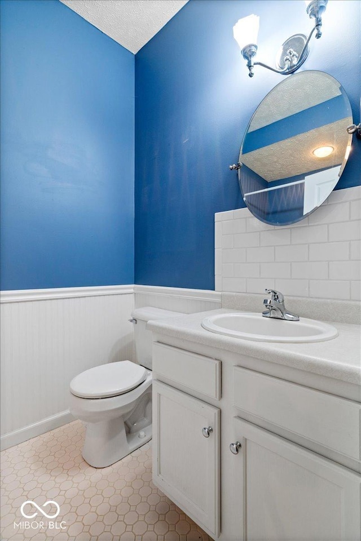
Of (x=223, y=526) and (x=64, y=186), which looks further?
(x=64, y=186)

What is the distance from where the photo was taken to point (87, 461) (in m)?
1.39

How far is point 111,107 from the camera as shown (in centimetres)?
197

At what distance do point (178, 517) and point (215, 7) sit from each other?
2631 mm

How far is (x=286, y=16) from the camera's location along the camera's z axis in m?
1.21

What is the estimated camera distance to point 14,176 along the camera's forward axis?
1519mm

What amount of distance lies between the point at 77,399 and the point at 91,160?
1.53 m

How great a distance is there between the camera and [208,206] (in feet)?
5.16

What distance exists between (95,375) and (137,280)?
824 millimetres

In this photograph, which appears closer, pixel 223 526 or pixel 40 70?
pixel 223 526

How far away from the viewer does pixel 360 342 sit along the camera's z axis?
2.55 feet

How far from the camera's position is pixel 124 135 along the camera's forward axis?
2066mm

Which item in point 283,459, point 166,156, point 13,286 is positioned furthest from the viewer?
point 166,156

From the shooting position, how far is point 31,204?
158cm

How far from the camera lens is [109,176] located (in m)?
1.96

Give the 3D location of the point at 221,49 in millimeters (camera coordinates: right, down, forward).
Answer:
(235, -1268, 1502)

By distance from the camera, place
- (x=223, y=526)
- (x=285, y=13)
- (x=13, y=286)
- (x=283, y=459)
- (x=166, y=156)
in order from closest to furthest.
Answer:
(x=283, y=459)
(x=223, y=526)
(x=285, y=13)
(x=13, y=286)
(x=166, y=156)

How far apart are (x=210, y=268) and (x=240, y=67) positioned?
3.60ft

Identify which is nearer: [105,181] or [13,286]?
[13,286]

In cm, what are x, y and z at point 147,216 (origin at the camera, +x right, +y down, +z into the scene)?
(-25, -41, 200)

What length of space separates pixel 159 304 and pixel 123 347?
49 centimetres

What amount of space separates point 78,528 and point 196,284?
122 centimetres

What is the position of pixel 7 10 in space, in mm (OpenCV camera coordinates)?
(-983, -1473, 1483)
